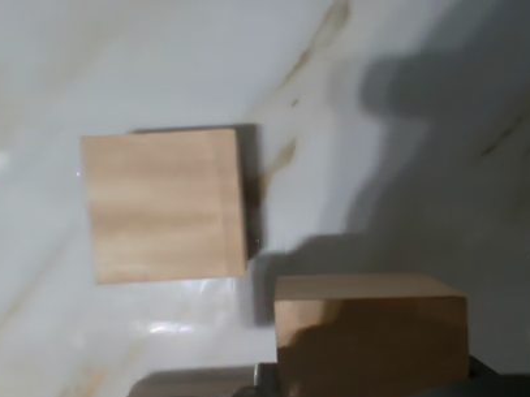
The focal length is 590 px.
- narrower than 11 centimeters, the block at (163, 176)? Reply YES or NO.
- YES.
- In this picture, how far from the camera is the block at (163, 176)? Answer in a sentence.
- The z-distance from the camera to the block at (163, 176) is 22.9 centimeters.
